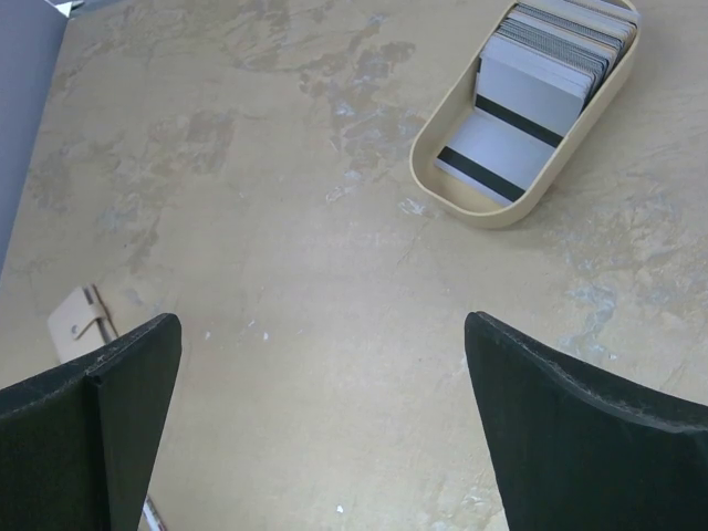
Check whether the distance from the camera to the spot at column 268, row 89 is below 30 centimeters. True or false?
False
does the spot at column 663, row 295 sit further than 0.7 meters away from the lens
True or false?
False
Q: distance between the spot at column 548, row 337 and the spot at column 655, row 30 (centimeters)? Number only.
24.9
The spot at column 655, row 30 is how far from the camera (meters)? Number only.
0.379
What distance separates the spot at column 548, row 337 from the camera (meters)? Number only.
0.357
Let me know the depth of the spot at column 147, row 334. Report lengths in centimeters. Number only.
12.0
